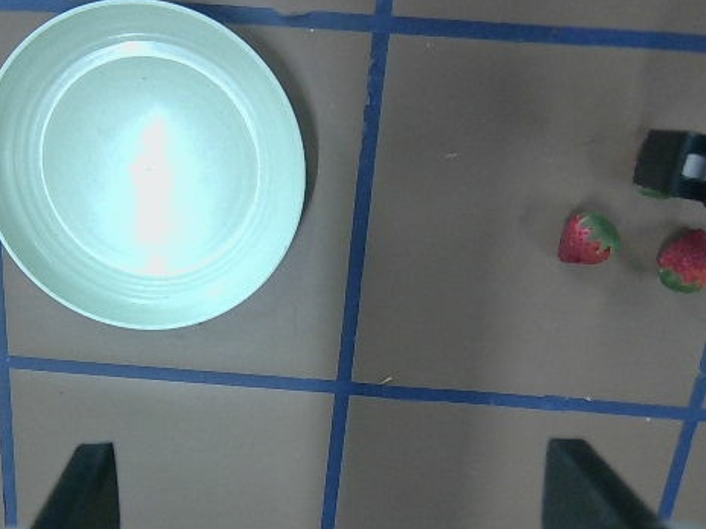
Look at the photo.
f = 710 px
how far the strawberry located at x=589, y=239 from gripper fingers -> Approx. 12.4 in
